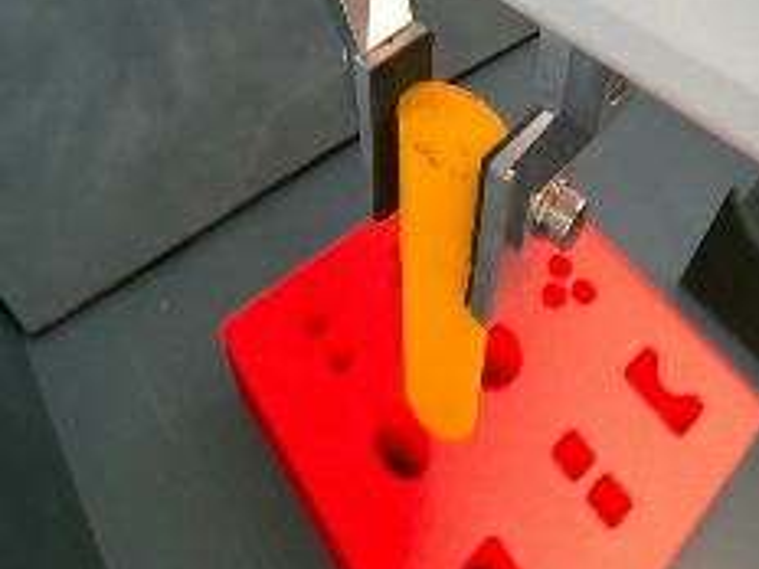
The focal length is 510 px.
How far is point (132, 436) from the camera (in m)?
0.318
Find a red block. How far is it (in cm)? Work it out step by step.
Position in the image: (495, 479)
Edges: (335, 557), (705, 341)
Size in pixels = sqrt((705 - 335)^2 + (557 - 341)^2) = 428 px
Actual size: about 24.0 cm
Depth = focal length * actual size / size in pixels = 510 * 24.0 / 428 = 28.6 cm
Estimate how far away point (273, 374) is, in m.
0.286
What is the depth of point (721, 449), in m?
0.280
